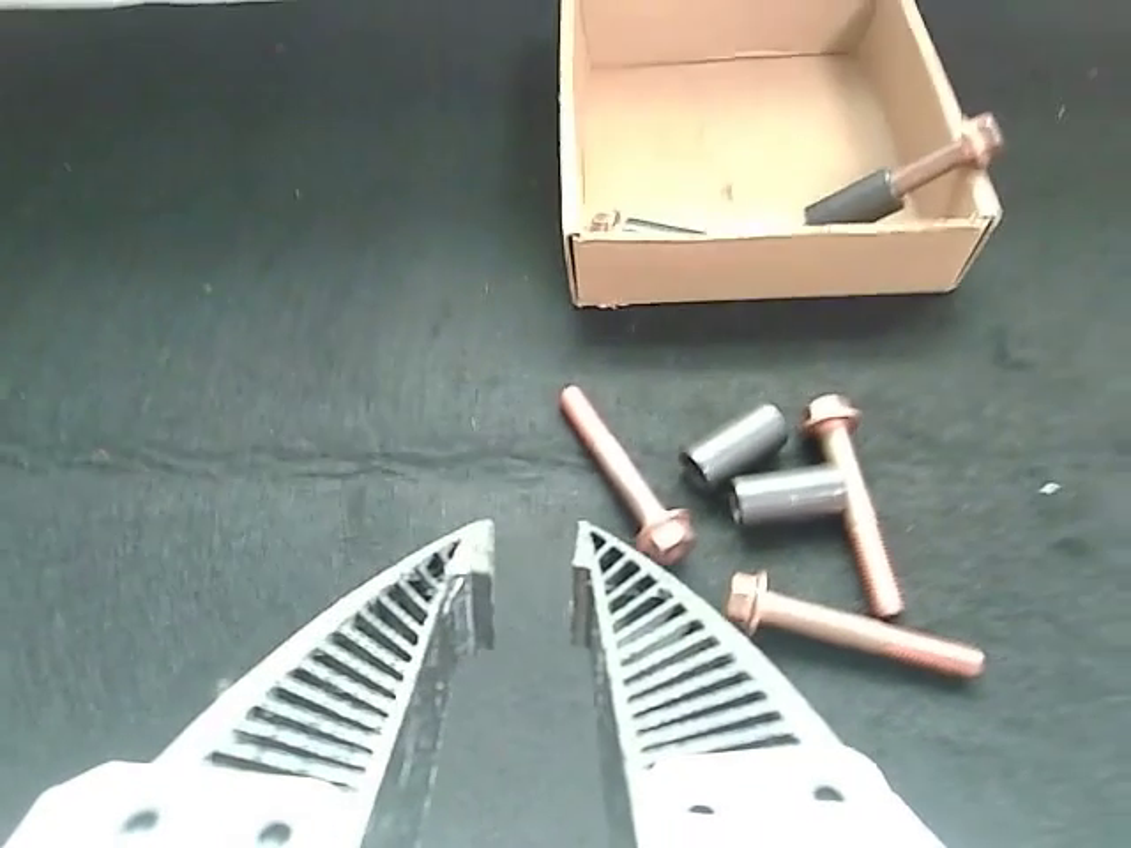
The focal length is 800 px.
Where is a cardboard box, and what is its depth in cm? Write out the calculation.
Location: (778, 264)
Edges: (558, 155), (1000, 145)
Span in pixels = √((1000 − 558)² + (155 − 145)²) = 442 px
Actual span ≈ 15.0 cm
Depth = focal length × actual span / span in pixels = 800 × 15.0 / 442 = 27.1 cm
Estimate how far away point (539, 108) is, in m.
0.36
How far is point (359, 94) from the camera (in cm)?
36.9
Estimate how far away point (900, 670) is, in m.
0.23
